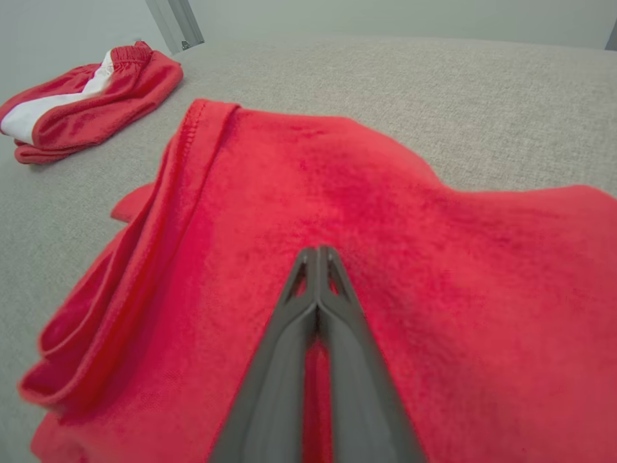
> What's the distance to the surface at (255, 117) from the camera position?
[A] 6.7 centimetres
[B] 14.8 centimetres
[B] 14.8 centimetres
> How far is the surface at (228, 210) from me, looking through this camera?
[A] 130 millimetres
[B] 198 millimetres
[A] 130 millimetres
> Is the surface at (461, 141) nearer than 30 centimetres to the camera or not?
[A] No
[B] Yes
[B] Yes
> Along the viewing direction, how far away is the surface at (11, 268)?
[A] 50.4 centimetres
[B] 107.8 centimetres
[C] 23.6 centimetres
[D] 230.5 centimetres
[C] 23.6 centimetres
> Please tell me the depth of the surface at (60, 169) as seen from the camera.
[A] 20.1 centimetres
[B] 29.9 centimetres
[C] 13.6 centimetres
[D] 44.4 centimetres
[B] 29.9 centimetres
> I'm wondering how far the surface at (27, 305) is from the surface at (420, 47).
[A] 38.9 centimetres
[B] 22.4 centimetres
[A] 38.9 centimetres
